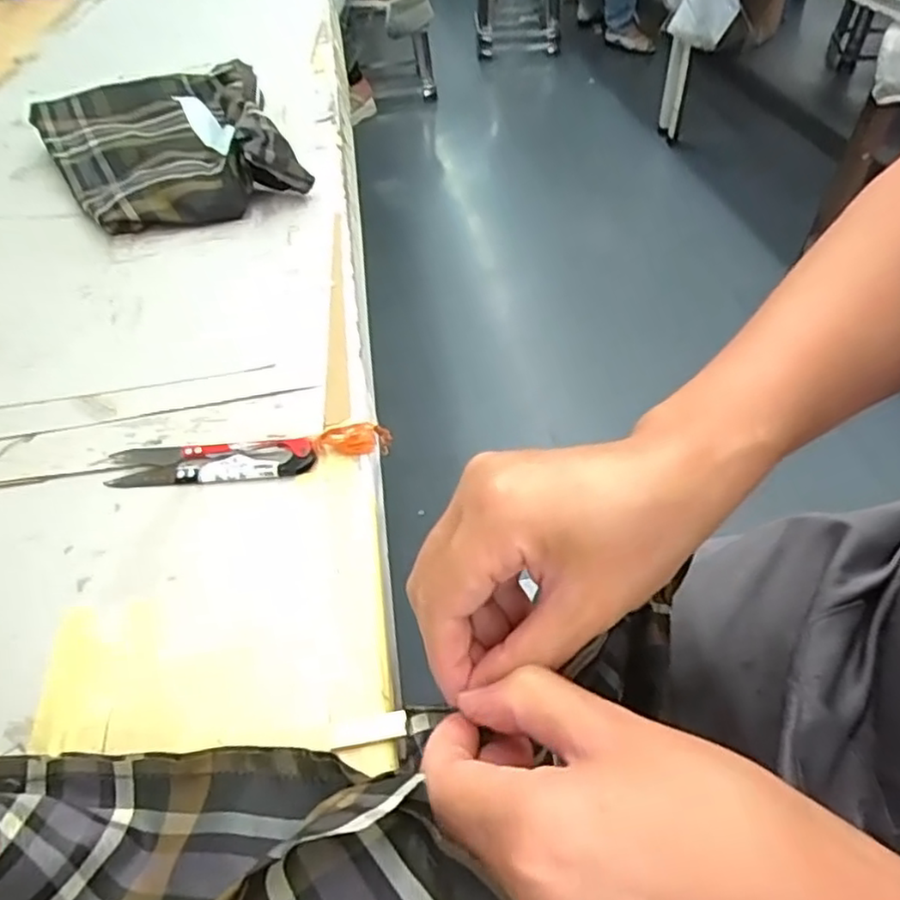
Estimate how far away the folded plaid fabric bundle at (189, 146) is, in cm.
60.2
